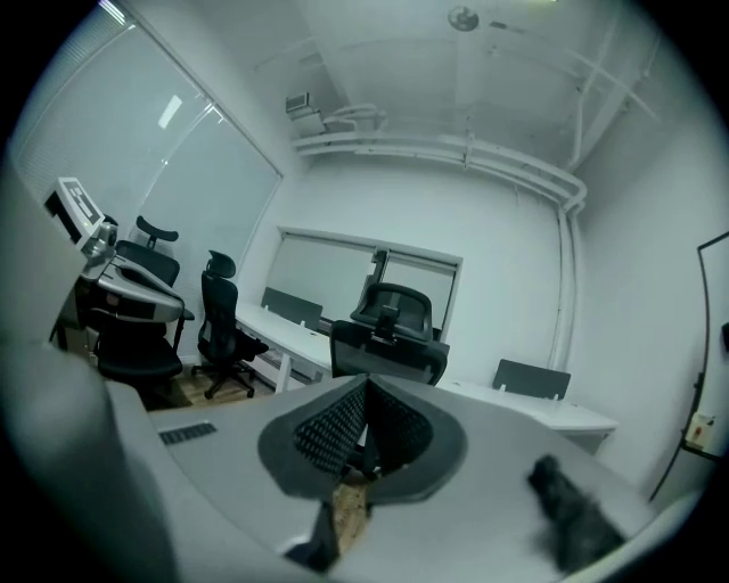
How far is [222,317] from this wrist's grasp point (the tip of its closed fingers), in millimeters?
1515

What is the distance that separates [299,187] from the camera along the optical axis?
2.185 m

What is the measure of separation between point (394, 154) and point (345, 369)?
2175mm

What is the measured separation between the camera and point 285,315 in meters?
1.752

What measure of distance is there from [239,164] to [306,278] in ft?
5.074

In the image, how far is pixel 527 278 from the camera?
1.305 m

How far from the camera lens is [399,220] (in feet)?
5.635

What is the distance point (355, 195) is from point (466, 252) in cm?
139.9

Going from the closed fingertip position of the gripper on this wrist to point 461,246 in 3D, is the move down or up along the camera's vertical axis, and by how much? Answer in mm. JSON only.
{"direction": "up", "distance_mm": 485}

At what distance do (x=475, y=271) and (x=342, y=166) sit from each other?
2.143 meters

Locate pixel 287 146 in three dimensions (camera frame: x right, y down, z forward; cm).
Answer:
(-106.4, -194.2, 178.1)

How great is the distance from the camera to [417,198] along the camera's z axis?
1.720 m

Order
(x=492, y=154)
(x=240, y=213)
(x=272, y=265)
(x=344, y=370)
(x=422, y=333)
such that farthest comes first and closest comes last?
(x=272, y=265) → (x=240, y=213) → (x=492, y=154) → (x=344, y=370) → (x=422, y=333)

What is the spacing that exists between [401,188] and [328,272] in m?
1.291

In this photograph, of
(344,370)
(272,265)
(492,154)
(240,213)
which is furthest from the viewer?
(272,265)

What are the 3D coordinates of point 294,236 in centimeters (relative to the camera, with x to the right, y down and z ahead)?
(-98.3, -74.3, 217.1)

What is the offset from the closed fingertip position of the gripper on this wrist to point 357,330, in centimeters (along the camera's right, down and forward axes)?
(-3.6, 11.5, 61.1)

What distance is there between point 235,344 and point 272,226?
1562 millimetres

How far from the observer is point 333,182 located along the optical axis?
2.043 metres

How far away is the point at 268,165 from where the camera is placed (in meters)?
1.686

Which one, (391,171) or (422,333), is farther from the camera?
(391,171)

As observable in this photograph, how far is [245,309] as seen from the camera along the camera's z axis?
148.2 centimetres

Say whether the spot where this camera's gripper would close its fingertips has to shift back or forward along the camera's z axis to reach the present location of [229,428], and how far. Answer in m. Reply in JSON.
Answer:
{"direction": "back", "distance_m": 0.058}

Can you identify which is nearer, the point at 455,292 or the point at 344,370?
the point at 344,370

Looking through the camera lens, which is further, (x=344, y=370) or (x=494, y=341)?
(x=494, y=341)

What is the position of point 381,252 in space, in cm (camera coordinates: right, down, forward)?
(15.6, -43.9, 190.4)

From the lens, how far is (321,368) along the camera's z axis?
90.7cm
